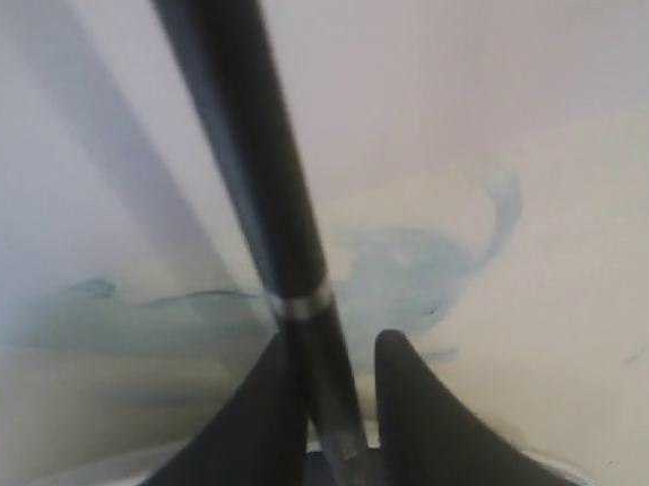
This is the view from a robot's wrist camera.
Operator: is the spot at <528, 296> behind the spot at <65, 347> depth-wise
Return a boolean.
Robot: true
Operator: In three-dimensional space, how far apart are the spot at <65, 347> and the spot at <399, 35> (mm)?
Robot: around 98 mm
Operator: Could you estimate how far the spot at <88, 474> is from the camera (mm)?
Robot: around 117 mm
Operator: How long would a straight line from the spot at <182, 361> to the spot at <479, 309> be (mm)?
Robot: around 87 mm
